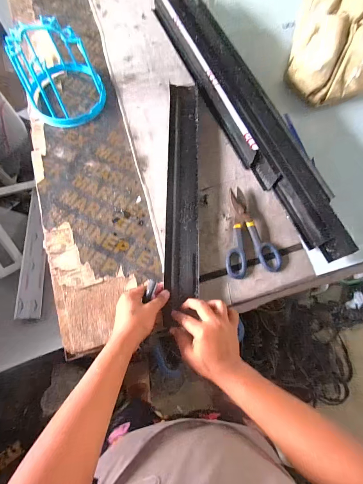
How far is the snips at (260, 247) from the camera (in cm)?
56.8
